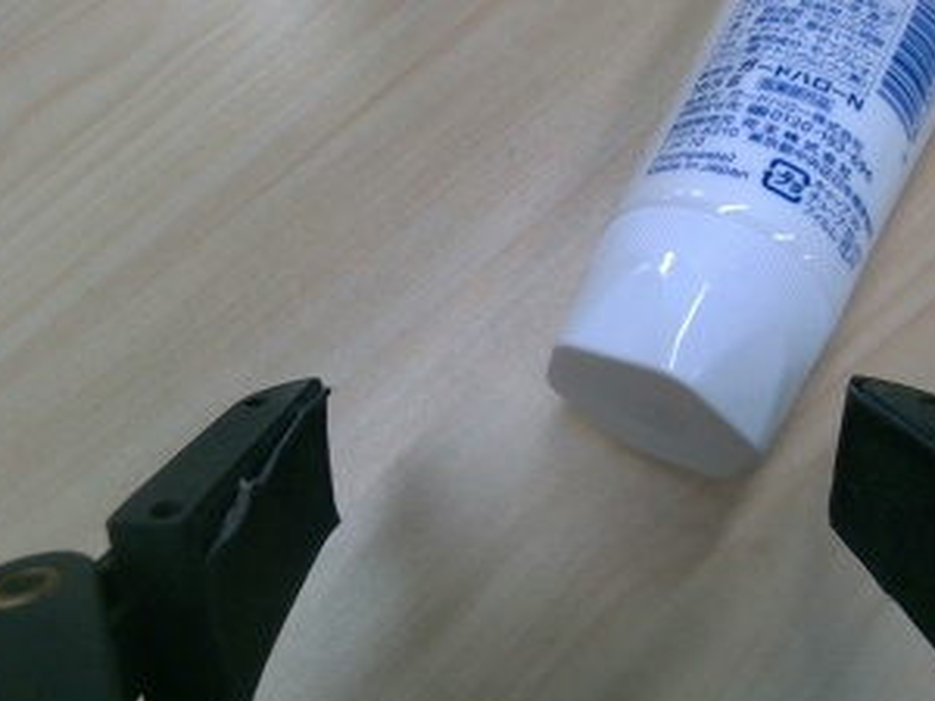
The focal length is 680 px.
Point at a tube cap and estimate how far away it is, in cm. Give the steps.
Position in the image: (693, 353)
Edges: (587, 287), (798, 388)
Size in the image = √((798 − 587)² + (388 − 287)²) = 234 px
Actual size ≈ 3.3 cm
Distance = focal length × actual size / size in the image = 680 × 3.3 / 234 = 9.6 cm
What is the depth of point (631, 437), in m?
0.12
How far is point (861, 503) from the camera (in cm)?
8.8
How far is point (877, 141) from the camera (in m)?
0.10
